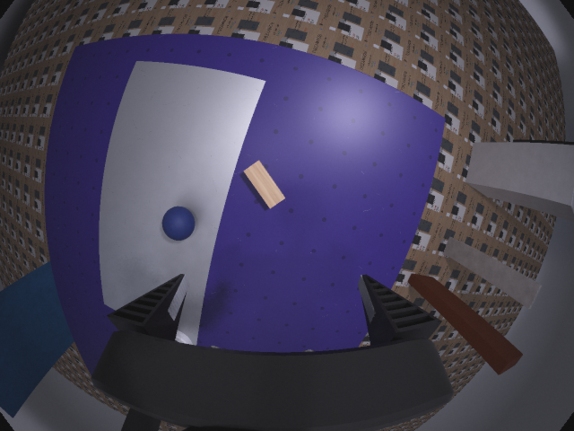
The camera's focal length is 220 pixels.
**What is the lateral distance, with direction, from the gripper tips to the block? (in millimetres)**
25 mm left

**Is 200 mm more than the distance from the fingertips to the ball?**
No

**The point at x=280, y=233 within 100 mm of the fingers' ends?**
No

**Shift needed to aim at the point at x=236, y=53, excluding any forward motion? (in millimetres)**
77 mm left, 199 mm up

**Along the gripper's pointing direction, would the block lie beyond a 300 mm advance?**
No

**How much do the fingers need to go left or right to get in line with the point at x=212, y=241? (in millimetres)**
123 mm left

